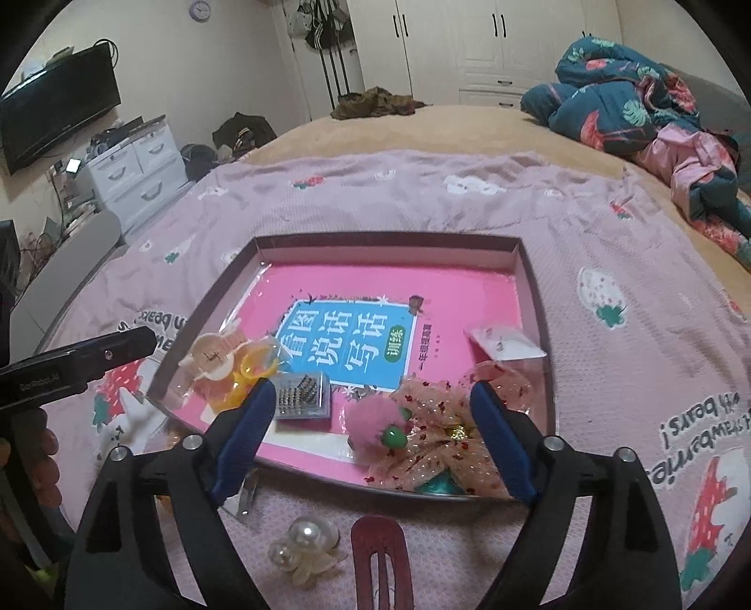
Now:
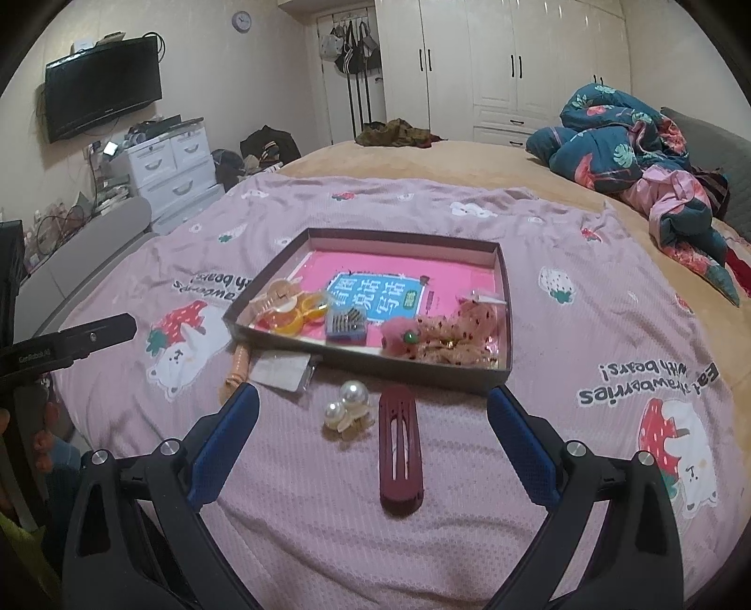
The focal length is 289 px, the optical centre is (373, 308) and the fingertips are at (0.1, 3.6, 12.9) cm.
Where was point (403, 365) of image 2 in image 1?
[380, 493]
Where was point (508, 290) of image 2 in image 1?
[543, 314]
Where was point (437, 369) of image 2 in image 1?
[435, 499]
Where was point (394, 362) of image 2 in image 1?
[368, 492]
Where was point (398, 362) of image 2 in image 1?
[373, 491]
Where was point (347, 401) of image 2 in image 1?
[302, 546]
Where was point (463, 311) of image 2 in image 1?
[478, 374]
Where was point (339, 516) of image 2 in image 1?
out of view
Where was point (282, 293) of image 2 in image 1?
[212, 352]
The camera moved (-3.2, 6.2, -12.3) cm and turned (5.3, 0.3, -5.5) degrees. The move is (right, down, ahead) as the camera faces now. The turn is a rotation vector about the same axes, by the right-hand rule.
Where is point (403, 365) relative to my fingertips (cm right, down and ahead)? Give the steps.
Same point in image 1: (380, 493)
Lens distortion: too large to triangulate
Estimated depth ≈ 24.5 cm
Right of the camera ≈ 2.6 cm
Down from the camera ≈ 5.0 cm
From the fingertips = (right, down, depth) − fingertips = (2.6, 5.0, 24.5) − (0.1, 3.6, 12.9) = (2.5, 1.4, 11.6) cm
Between the fingers? no
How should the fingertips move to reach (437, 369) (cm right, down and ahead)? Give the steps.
Same point in image 1: (435, 499)
Lens distortion: too large to triangulate
Estimated depth ≈ 23.6 cm
Right of the camera ≈ 5.5 cm
Down from the camera ≈ 5.1 cm
From the fingertips = (right, down, depth) − fingertips = (5.5, 5.1, 23.6) − (0.1, 3.6, 12.9) = (5.4, 1.5, 10.7) cm
Between the fingers? no
